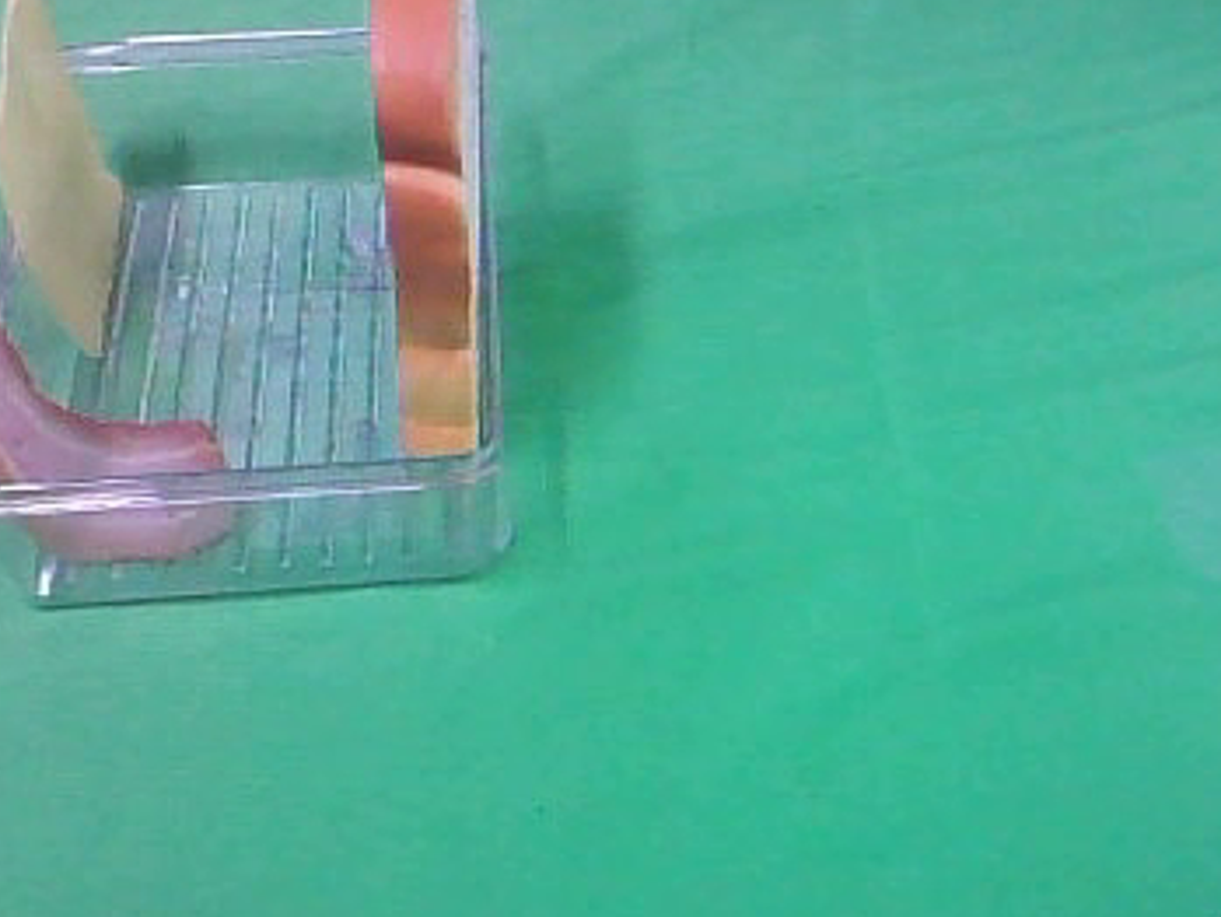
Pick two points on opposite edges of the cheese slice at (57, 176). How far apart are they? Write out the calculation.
True size ≈ 9.4 cm
Endpoints: (5, 3), (105, 335)
Size in the image = √((105 - 5)² + (335 - 3)²) = 347 px
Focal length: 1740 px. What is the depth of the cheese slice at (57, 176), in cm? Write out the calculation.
Depth = focal length × true size / size in the image = 1740 × 9.4 / 347 = 47.1 cm
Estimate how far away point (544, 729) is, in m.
0.432
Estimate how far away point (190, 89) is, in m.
0.601
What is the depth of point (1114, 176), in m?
0.574
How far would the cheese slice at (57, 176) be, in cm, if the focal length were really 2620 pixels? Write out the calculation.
Depth = focal length × true size / size in the image = 2620 × 9.4 / 347 = 71.0 cm
